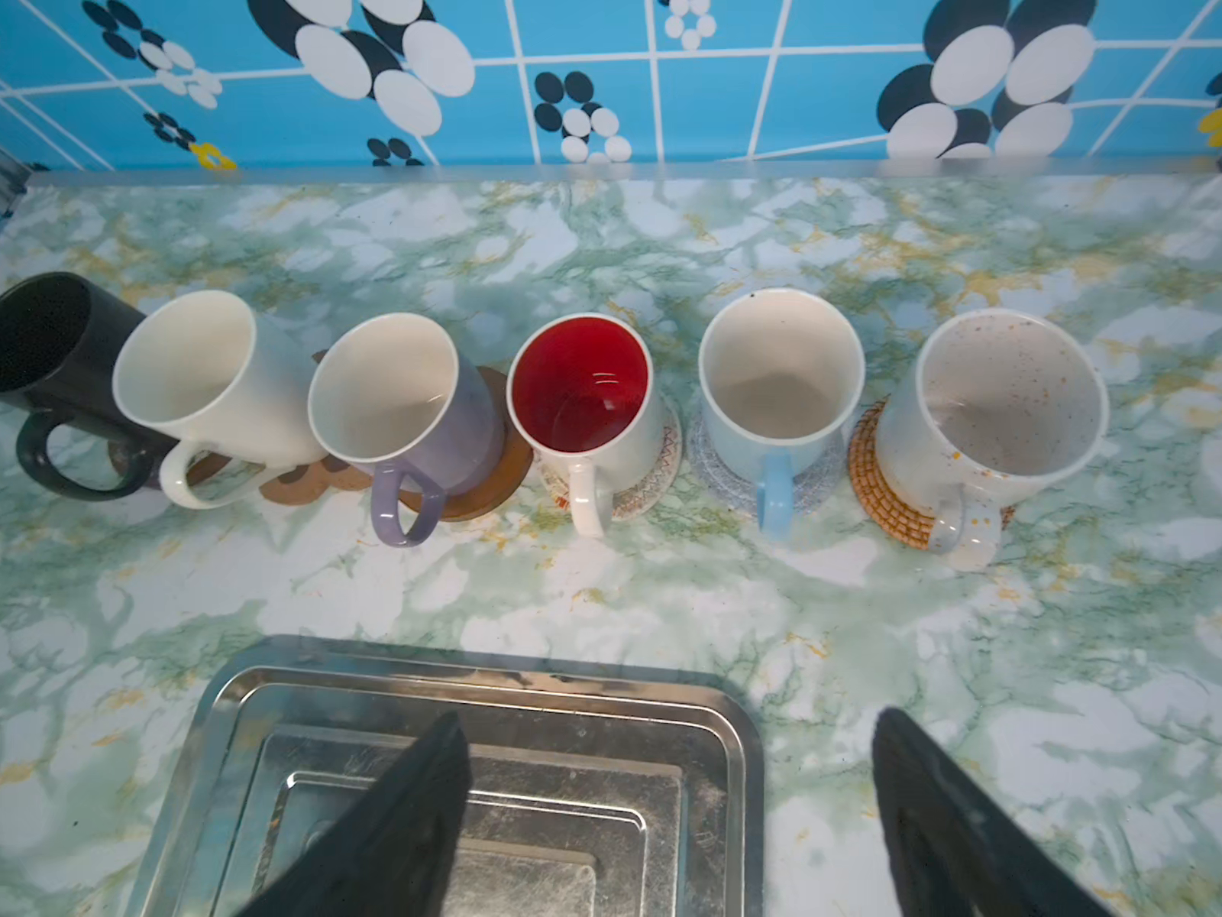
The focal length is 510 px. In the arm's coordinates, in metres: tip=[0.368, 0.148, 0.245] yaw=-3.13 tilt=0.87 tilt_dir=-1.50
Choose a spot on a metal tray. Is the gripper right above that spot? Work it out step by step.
Metal tray: pixel (615, 794)
Going straight down, the gripper lands at: (681, 701)
Offset right in the picture ≈ -0.039 m
Offset up in the picture ≈ -0.047 m
Picture right, in the arm's axes = (cos(yaw), sin(yaw)) = (cos(-3.13), sin(-3.13)) = (-1.000, -0.012)
Picture up, in the arm's axes = (-sin(yaw), cos(yaw)) = (0.012, -1.000)
Move = offset right · picture right + offset up · picture up = -0.039 · (-1.000, -0.012) + (-0.047) · (0.012, -1.000) = (0.038, 0.047) m
New position = tip + move = (0.368, 0.148) + (0.038, 0.047) = (0.406, 0.195) m
Distance to move = √(0.038² + 0.047²) = 0.060 m
Lined up (within 0.02 m)? 0.060 ≥ 0.02, so no
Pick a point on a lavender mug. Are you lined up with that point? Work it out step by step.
Lavender mug: pixel (402, 412)
Going straight down, the gripper lands at: (681, 701)
Offset right in the picture ≈ -0.187 m
Offset up in the picture ≈ 0.164 m
Picture right, in the arm's axes = (cos(yaw), sin(yaw)) = (cos(-3.13), sin(-3.13)) = (-1.000, -0.012)
Picture up, in the arm's axes = (-sin(yaw), cos(yaw)) = (0.012, -1.000)
Move = offset right · picture right + offset up · picture up = -0.187 · (-1.000, -0.012) + 0.164 · (0.012, -1.000) = (0.189, -0.162) m
New position = tip + move = (0.368, 0.148) + (0.189, -0.162) = (0.557, -0.014) m
Distance to move = √(0.189² + (-0.162)²) = 0.249 m
Lined up (within 0.02 m)? 0.249 ≥ 0.02, so no
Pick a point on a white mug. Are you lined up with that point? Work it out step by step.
White mug: pixel (182, 371)
Going straight down, the gripper lands at: (681, 701)
Offset right in the picture ≈ -0.314 m
Offset up in the picture ≈ 0.175 m
Picture right, in the arm's axes = (cos(yaw), sin(yaw)) = (cos(-3.13), sin(-3.13)) = (-1.000, -0.012)
Picture up, in the arm's axes = (-sin(yaw), cos(yaw)) = (0.012, -1.000)
Move = offset right · picture right + offset up · picture up = -0.314 · (-1.000, -0.012) + 0.175 · (0.012, -1.000) = (0.316, -0.171) m
New position = tip + move = (0.368, 0.148) + (0.316, -0.171) = (0.684, -0.023) m
Distance to move = √(0.316² + (-0.171)²) = 0.359 m
Lined up (within 0.02 m)? 0.359 ≥ 0.02, so no
